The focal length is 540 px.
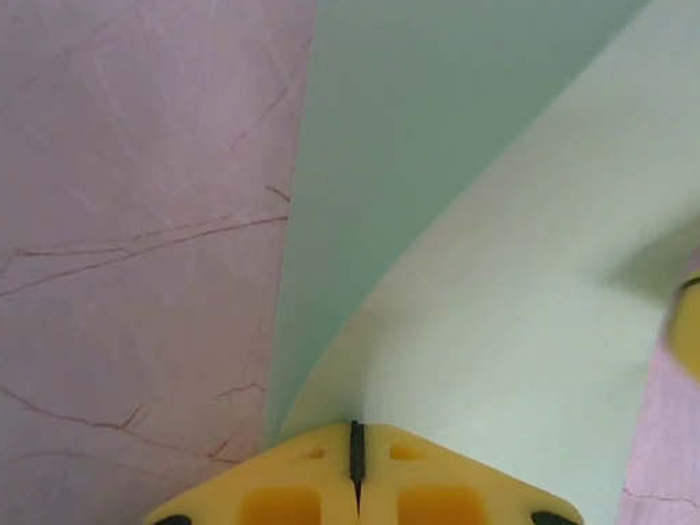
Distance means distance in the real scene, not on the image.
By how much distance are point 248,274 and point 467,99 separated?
45 millimetres

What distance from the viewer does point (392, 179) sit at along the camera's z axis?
85mm

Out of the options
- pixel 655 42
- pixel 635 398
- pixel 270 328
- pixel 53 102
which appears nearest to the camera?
pixel 53 102

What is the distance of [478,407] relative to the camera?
10.7 cm

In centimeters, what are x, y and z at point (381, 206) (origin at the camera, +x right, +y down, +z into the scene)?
(0.5, -0.9, 8.5)

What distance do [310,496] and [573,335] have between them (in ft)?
0.236

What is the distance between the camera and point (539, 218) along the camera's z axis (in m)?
0.102

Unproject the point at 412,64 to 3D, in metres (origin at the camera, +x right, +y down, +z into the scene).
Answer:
(0.010, -0.030, 0.082)

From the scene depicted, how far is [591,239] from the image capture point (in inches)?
4.36

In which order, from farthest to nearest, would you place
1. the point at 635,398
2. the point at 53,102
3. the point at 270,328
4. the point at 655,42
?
the point at 635,398 → the point at 655,42 → the point at 270,328 → the point at 53,102

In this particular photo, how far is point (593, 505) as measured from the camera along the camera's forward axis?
138mm

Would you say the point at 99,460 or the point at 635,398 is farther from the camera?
the point at 635,398

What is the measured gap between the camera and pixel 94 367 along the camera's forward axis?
2.80 inches

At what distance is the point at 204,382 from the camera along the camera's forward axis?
0.079 metres

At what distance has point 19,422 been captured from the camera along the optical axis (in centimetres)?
6.8

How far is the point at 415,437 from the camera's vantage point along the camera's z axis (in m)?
0.083

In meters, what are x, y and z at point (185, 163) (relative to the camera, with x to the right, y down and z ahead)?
(-0.021, -0.013, 0.070)

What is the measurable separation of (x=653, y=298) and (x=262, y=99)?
10.5cm

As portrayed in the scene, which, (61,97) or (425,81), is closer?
(61,97)

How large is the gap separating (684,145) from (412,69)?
0.075 metres

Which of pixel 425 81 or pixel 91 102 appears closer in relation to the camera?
pixel 91 102

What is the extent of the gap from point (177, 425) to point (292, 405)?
1.8cm

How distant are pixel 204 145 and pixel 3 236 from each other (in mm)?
26
